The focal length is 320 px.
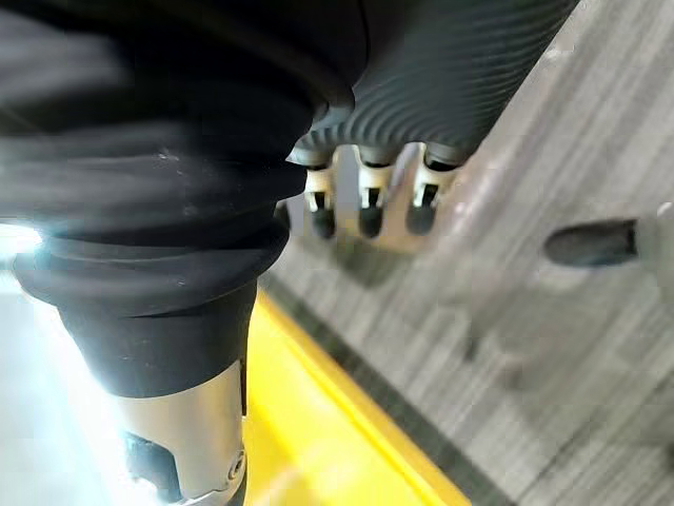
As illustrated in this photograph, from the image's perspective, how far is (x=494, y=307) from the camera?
0.572m

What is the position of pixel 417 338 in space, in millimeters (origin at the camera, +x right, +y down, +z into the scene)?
(178, 148, 644)

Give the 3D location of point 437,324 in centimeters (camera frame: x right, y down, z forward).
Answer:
(21.2, 11.4, 62.4)

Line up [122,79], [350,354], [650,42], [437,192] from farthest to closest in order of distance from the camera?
[350,354] > [650,42] > [437,192] > [122,79]

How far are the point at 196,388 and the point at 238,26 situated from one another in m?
0.071

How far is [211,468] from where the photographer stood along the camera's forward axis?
88 mm

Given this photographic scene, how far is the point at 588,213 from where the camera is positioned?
503 mm

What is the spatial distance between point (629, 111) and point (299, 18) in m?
0.658

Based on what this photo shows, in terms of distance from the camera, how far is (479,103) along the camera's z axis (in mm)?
81

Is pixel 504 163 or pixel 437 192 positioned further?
pixel 504 163

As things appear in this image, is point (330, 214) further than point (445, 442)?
No

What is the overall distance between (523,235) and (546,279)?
82 millimetres

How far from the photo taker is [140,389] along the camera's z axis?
0.069 meters

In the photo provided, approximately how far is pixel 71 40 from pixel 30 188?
0.023 meters

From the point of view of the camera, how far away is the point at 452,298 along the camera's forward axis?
0.610 meters

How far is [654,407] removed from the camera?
18.00 inches

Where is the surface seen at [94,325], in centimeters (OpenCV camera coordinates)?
(-4.6, 1.2, 6.2)

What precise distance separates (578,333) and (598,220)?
7.11 inches

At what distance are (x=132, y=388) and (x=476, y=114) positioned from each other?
10.7 cm

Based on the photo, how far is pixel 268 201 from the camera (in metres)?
0.062

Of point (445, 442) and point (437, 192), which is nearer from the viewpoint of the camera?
point (437, 192)

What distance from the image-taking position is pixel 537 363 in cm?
53.6

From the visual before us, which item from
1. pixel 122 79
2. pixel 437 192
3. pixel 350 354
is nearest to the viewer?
pixel 122 79
